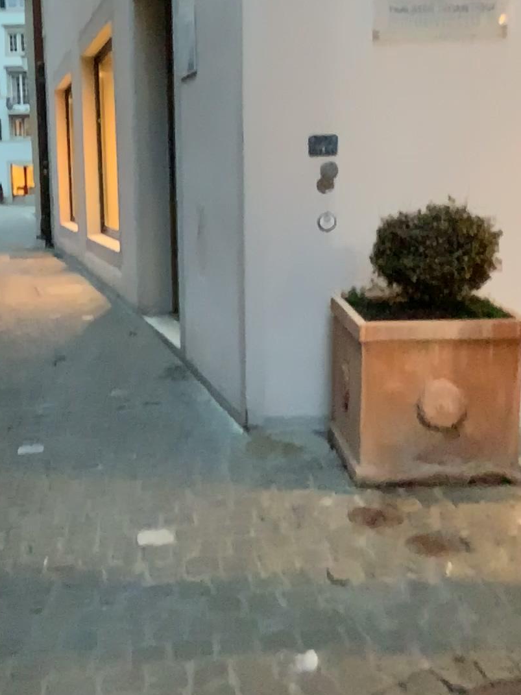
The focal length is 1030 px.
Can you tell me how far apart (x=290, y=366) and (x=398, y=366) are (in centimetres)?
68

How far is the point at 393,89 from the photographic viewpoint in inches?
153

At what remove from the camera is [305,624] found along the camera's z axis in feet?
8.33

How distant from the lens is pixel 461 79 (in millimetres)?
3908

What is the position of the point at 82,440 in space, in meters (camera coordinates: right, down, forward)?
(-0.69, 0.36, 3.95)

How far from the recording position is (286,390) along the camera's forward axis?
13.2 ft

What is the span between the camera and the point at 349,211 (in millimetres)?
3960

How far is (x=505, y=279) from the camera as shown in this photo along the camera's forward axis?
13.3 feet

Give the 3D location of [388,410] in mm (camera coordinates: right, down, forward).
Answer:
(418, 206, 3432)

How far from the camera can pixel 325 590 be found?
107 inches

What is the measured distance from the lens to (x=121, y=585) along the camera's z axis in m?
2.75

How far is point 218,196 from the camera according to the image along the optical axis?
414 centimetres

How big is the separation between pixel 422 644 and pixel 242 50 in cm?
226

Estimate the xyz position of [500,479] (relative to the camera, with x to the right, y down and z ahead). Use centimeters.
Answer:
(80, 44, 353)
